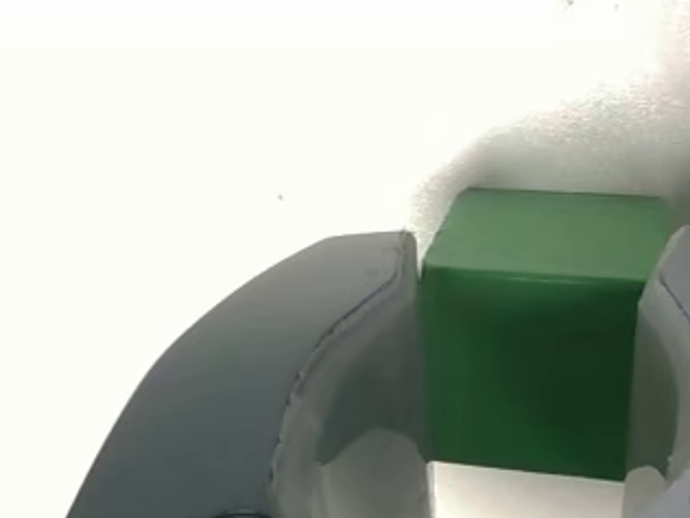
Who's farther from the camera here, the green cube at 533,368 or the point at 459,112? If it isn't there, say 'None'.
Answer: the point at 459,112
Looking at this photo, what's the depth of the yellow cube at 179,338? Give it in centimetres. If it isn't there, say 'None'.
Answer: None
